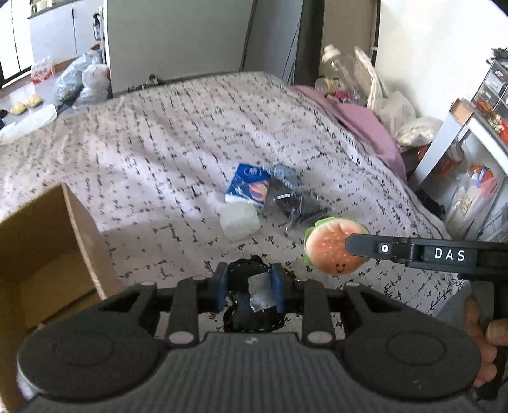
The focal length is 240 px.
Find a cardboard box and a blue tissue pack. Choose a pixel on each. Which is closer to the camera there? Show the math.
Cardboard box: at (57, 270), depth ~ 20.9 cm
Blue tissue pack: at (249, 184), depth ~ 32.2 cm
Compare the depths: 20.9 < 32.2
Answer: cardboard box
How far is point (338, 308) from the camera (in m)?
0.09
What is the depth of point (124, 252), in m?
0.25
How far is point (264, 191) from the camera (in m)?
0.32
